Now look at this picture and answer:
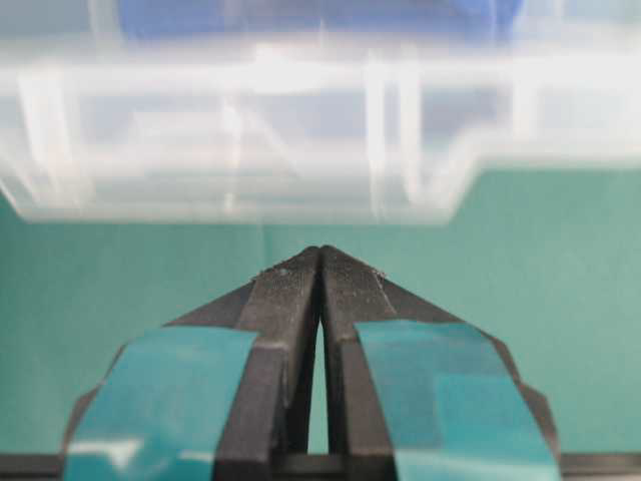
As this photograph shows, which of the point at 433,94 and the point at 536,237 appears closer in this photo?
the point at 433,94

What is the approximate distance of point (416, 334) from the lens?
0.282 feet

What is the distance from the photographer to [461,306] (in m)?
0.291

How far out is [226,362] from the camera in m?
0.079

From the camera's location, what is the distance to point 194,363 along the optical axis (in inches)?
3.11

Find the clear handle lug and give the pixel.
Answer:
[251,170]

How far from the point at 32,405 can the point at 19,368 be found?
0.072ft

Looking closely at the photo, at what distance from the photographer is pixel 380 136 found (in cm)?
13.4

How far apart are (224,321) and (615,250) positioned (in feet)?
0.749

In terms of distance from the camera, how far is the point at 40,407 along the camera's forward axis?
338mm

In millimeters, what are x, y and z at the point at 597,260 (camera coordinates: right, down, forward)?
(125, 10, 277)

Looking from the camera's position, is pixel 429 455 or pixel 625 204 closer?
pixel 429 455

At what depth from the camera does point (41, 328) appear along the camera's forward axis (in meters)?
0.323

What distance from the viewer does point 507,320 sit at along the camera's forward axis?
0.951ft

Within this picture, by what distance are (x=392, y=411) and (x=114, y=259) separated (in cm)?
25.6

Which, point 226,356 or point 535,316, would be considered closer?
point 226,356

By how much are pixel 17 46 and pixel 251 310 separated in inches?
9.36

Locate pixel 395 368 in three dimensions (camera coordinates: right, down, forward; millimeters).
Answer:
(10, 16, 78)
